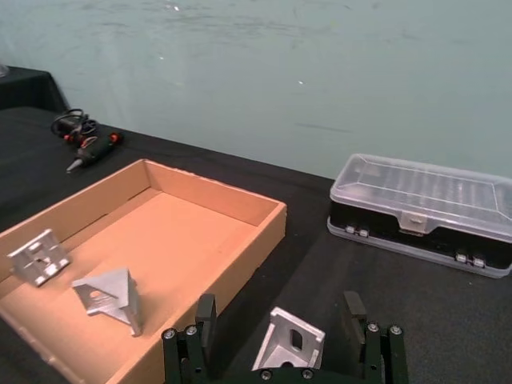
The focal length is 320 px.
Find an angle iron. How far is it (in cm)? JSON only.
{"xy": [290, 346], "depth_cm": 20.8}
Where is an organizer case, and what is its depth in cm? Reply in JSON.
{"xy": [424, 204], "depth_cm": 27.5}
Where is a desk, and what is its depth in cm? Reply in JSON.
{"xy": [320, 231], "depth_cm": 32.5}
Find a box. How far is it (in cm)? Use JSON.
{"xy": [240, 204], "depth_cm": 33.5}
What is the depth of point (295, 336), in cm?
20.8
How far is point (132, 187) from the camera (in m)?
0.385
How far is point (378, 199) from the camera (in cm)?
28.6
